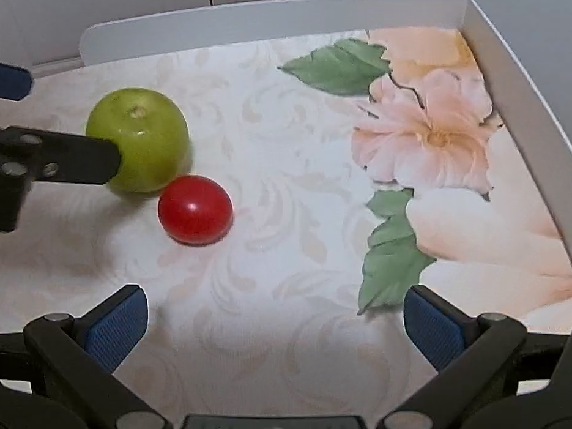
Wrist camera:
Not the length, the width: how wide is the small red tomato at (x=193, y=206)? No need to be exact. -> 3 centimeters
